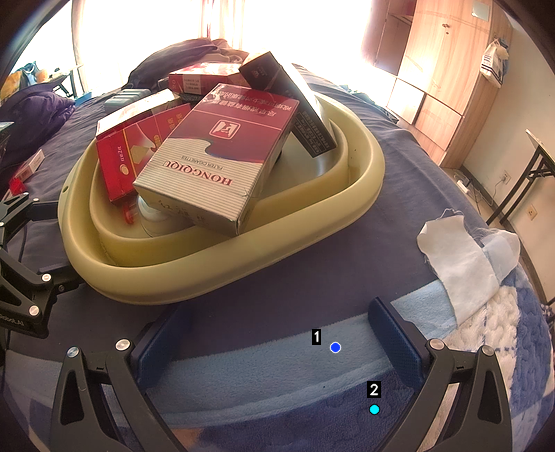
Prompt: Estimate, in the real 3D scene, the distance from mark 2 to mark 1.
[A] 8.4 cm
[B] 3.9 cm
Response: [B]

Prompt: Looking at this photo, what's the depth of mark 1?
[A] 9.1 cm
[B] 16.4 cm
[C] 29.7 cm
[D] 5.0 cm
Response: [A]

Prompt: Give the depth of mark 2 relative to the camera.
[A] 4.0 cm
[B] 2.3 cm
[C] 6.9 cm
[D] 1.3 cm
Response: [C]

